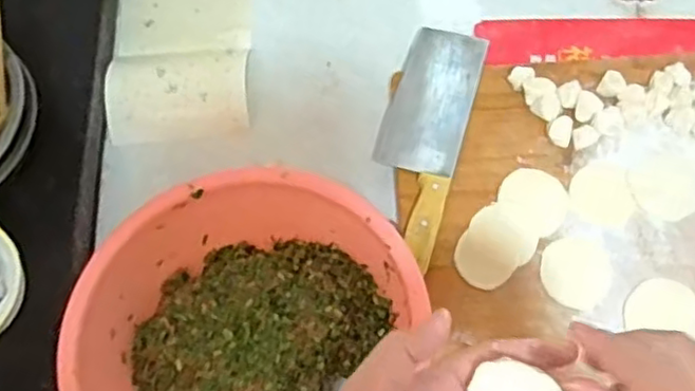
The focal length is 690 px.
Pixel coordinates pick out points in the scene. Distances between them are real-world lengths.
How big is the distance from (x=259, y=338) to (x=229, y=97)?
0.28 meters

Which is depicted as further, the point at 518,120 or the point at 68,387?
the point at 518,120

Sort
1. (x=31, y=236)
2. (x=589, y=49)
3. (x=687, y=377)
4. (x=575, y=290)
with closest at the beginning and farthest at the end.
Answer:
(x=687, y=377), (x=575, y=290), (x=31, y=236), (x=589, y=49)

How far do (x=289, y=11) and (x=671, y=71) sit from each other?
1.391ft

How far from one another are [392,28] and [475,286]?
0.33m

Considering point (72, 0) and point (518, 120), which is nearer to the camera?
point (518, 120)

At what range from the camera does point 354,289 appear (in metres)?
0.62

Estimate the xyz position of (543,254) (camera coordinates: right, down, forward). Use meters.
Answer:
(0.188, 0.056, 0.639)

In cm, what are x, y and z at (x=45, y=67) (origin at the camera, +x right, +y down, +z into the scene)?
(-29.0, -12.3, 72.3)

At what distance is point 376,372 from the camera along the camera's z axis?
0.28m

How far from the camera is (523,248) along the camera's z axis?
642 millimetres

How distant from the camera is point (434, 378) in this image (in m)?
0.30

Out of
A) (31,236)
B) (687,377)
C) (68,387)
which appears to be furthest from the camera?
(31,236)

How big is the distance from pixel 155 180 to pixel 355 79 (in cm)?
23.8

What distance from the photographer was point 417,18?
0.80 meters

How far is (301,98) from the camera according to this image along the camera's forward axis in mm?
767

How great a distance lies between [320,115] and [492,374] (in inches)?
19.75

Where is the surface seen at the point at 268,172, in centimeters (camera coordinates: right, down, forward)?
(-6.8, -1.9, 62.5)

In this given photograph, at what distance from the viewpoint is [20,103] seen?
0.65 meters

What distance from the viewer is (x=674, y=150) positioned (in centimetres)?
67.1

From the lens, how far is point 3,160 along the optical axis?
63.4 centimetres

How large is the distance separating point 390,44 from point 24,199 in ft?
1.32
